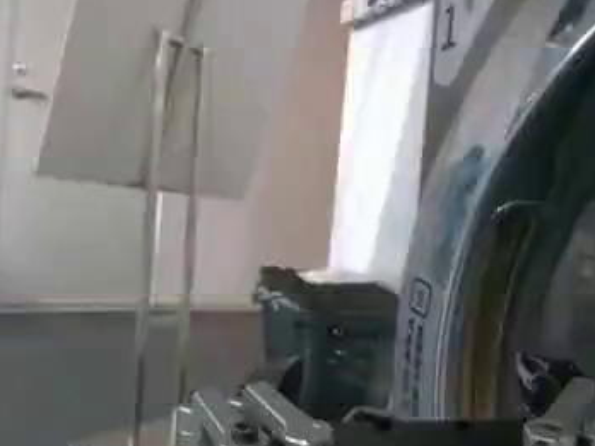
Find which of the surface at 171,234 and the surface at 592,122 lies farther from the camera.
a) the surface at 592,122
b) the surface at 171,234
b
How far away from the viewer does the surface at 7,193 sit?
a) 0.79 m
b) 1.62 m
c) 3.32 m
c
The surface at 498,373 and the surface at 592,122: distance?
a) 0.17 m
b) 0.08 m
c) 0.04 m
a
Estimate how far from the lens the surface at 407,7 is.
a) 1.92 m
b) 1.15 m
c) 0.69 m
a
